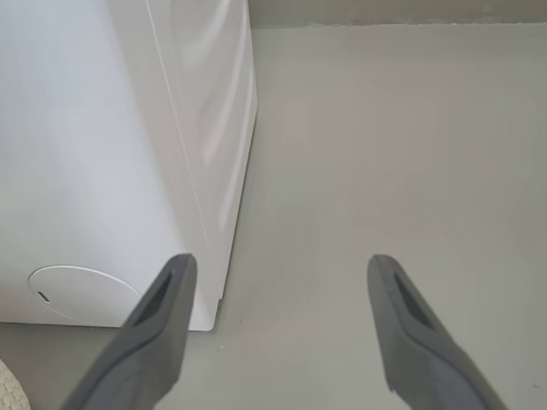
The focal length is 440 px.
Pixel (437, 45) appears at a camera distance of 84.2 cm.
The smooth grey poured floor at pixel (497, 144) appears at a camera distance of 62.8 cm.
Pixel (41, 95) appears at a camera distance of 22.9 cm.
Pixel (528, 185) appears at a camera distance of 56.7 cm.
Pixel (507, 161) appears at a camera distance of 60.2 cm.
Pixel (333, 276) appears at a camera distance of 48.4 cm.
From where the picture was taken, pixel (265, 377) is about 40.8 cm away.
